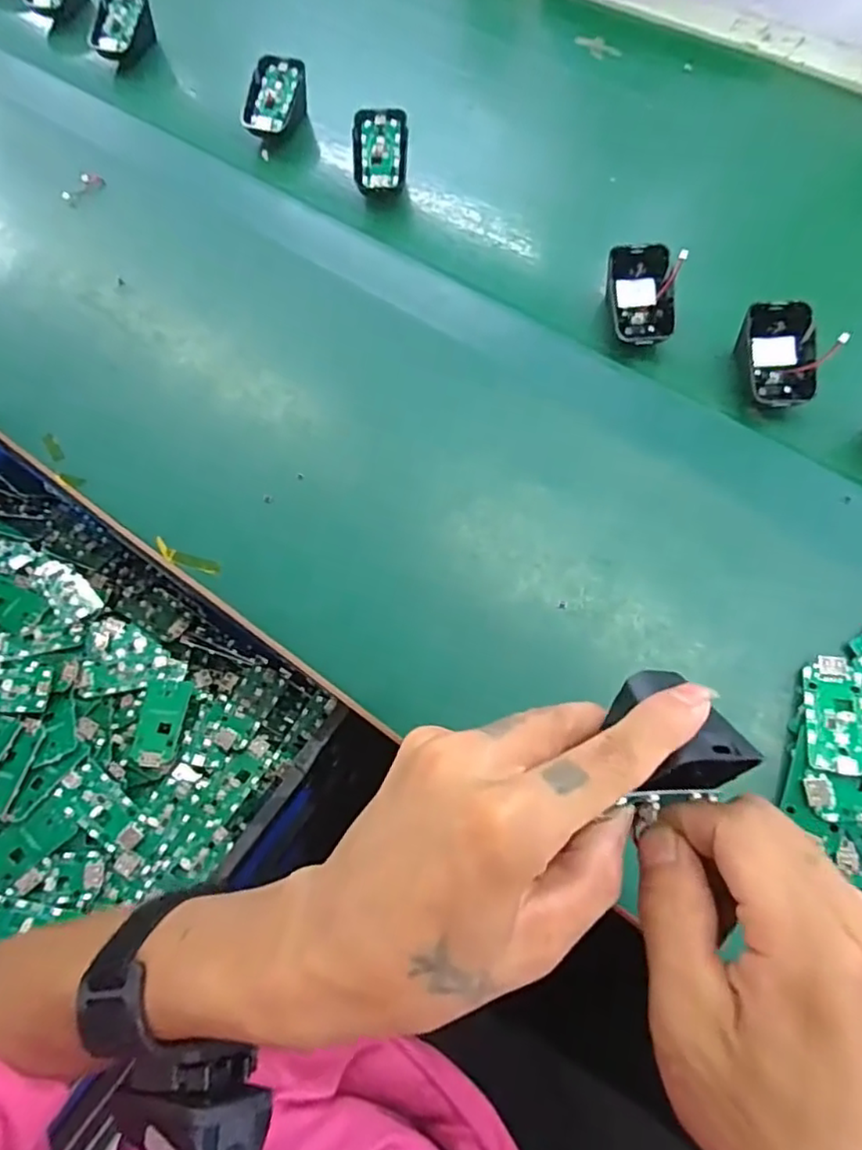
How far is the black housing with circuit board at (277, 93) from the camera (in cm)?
55.0
